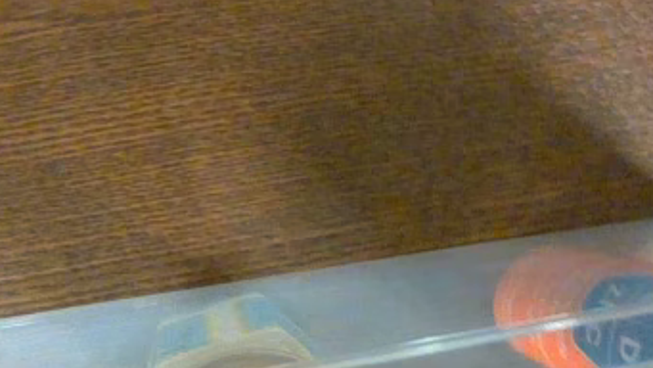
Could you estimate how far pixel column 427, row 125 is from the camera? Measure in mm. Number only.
151
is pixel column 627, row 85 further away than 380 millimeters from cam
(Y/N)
N.
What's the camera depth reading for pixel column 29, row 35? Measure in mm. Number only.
129
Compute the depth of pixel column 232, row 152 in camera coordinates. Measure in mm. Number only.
141
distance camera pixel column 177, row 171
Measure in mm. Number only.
138
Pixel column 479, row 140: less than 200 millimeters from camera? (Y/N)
Y.
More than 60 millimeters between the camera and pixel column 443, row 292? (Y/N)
Y.
